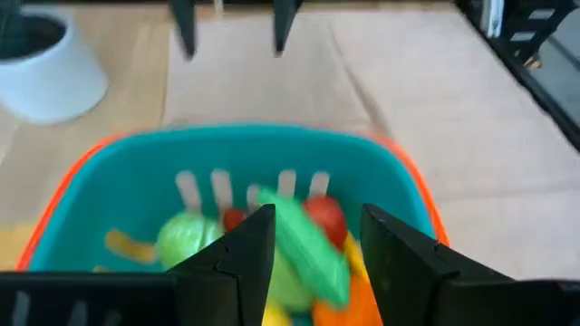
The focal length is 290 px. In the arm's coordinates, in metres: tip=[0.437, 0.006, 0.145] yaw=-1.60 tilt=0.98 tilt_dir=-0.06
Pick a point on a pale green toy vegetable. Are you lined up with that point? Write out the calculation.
Pale green toy vegetable: at (311, 254)
Where the gripper would land if lowered straight down: (300, 293)
Error right in the image ≈ 0.005 m
Error up in the image ≈ 0.019 m
Image right, in the arm's axes = (cos(yaw), sin(yaw)) = (cos(-1.60), sin(-1.60)) = (-0.029, -1.000)
Image up, in the arm's axes = (-sin(yaw), cos(yaw)) = (1.000, -0.029)
Move = error right × image right + error up × image up = 0.005 × (-0.029, -1.000) + 0.019 × (1.000, -0.029) = (0.019, -0.006) m
Target = tip + move = (0.437, 0.006) + (0.019, -0.006) = (0.456, 0.000) m
Distance to move = √(0.019² + (-0.006)²) = 0.01992 m
Lined up (within 0.02 m)? 0.01992 < 0.02, so yes
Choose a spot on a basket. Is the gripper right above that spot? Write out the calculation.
Basket: at (121, 189)
Where the gripper would land if lowered straight down: (300, 293)
Error right in the image ≈ -0.127 m
Error up in the image ≈ 0.057 m
Image right, in the arm's axes = (cos(yaw), sin(yaw)) = (cos(-1.60), sin(-1.60)) = (-0.029, -1.000)
Image up, in the arm's axes = (-sin(yaw), cos(yaw)) = (1.000, -0.029)
Move = error right × image right + error up × image up = -0.127 × (-0.029, -1.000) + 0.057 × (1.000, -0.029) = (0.061, 0.125) m
Target = tip + move = (0.437, 0.006) + (0.061, 0.125) = (0.498, 0.131) m
Distance to move = √(0.061² + 0.125²) = 0.139 m
Lined up (within 0.02 m)? 0.139 ≥ 0.02, so no
